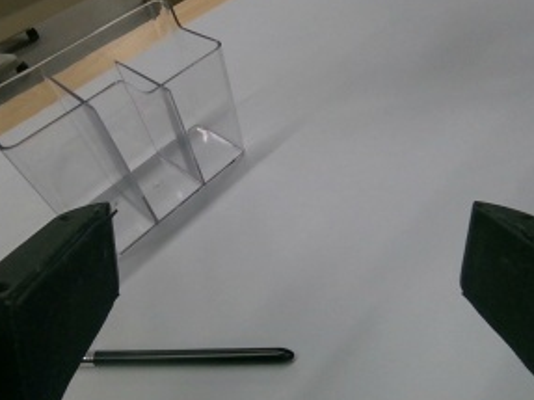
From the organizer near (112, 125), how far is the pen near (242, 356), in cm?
~13.2 centimeters
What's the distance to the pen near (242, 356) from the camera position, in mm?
~197 millimeters
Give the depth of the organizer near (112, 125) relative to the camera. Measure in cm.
~20.4 centimeters
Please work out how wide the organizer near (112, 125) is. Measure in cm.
~12.8 centimeters
